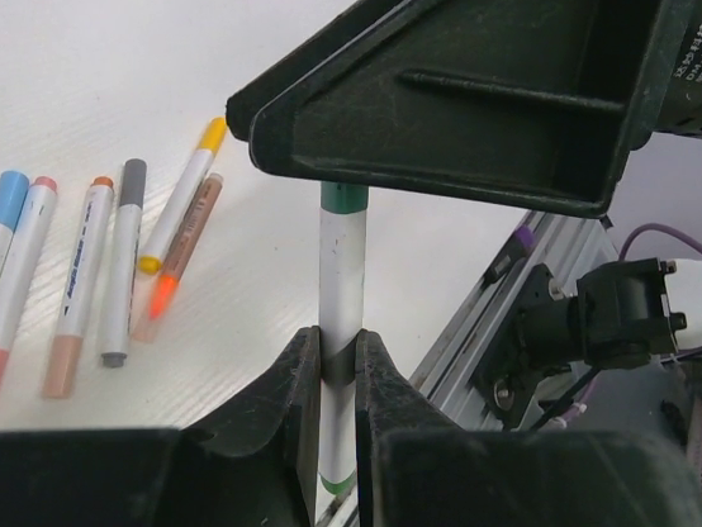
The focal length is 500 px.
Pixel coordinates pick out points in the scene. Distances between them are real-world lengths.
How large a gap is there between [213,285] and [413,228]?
0.671ft

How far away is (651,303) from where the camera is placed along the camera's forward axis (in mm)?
386

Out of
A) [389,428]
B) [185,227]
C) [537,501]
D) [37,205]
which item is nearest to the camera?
[537,501]

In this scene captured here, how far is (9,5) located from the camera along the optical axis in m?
0.285

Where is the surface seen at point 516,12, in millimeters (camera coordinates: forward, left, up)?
(108, -36, 55)

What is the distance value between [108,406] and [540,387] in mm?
403

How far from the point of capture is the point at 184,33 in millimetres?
354

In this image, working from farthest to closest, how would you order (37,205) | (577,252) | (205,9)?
1. (577,252)
2. (205,9)
3. (37,205)

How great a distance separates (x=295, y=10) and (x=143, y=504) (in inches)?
18.37

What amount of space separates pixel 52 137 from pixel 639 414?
0.699 meters

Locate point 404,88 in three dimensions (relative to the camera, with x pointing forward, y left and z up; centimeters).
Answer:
(10.7, -1.1, 3.7)

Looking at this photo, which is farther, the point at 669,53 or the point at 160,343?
the point at 160,343

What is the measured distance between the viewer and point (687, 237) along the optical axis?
653mm

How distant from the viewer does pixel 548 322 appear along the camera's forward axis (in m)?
0.465

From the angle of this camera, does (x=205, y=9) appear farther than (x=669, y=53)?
Yes

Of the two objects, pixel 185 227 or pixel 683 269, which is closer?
pixel 185 227

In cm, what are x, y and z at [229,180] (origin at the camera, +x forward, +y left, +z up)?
(34.3, 8.3, 5.6)

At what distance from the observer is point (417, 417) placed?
81 millimetres

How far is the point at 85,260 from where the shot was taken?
264 mm

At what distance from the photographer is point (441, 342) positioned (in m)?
0.435

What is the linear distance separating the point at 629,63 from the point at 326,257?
83 millimetres

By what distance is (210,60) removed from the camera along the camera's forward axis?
0.362 metres

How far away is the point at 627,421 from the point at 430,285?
367 mm
